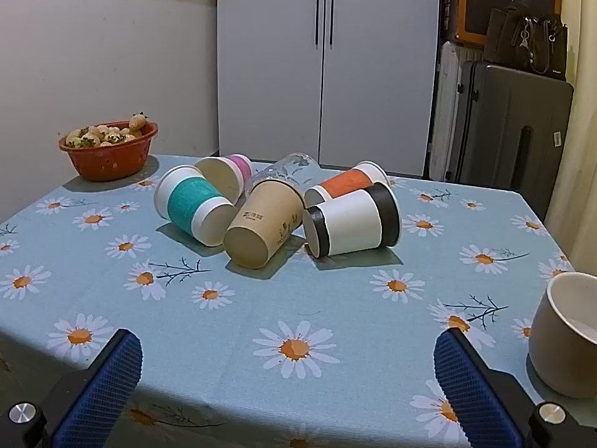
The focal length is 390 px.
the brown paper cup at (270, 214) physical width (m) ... 0.056
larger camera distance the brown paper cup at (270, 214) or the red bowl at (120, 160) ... red bowl
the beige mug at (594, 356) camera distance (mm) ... 192
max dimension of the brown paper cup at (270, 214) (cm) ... 10.4
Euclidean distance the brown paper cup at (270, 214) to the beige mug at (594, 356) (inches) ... 12.6
